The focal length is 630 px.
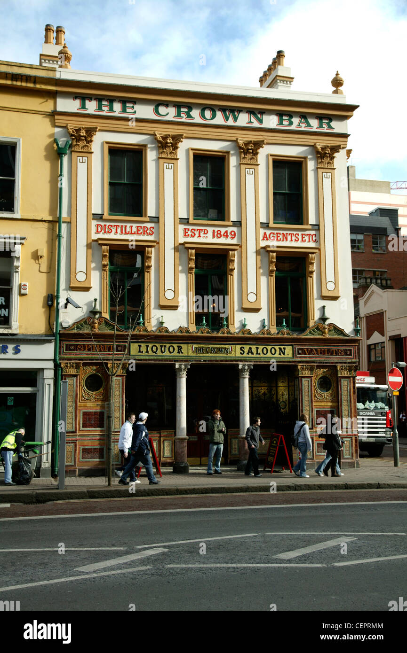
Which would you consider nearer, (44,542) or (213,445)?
(44,542)

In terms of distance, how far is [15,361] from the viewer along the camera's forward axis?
59.5 ft

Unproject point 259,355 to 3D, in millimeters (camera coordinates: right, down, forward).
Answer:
(1747, 910, 19625)

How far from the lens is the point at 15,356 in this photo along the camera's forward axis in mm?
18141

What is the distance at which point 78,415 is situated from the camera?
59.8 ft

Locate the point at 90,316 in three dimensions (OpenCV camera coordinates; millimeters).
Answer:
(-3346, -299, 18719)

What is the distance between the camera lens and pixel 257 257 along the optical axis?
2014 centimetres

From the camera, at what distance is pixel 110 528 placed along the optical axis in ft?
33.1

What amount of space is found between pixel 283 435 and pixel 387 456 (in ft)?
35.5

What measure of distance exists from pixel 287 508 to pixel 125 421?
23.5 feet

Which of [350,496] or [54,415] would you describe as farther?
[54,415]

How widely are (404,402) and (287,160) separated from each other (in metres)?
27.4

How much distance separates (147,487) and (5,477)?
3834 mm

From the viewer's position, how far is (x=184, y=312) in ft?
64.0

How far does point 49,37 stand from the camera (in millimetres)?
20453

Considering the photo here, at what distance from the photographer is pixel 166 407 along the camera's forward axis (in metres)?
20.3

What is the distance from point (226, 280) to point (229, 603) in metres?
14.8

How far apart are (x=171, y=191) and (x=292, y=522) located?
40.2ft

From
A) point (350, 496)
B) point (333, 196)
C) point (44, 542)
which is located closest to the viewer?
point (44, 542)

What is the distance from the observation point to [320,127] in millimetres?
21250

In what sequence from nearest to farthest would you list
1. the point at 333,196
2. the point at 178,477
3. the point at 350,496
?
1. the point at 350,496
2. the point at 178,477
3. the point at 333,196

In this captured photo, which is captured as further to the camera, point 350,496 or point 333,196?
point 333,196

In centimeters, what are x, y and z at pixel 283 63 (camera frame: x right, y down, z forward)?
(283, -931, 2244)
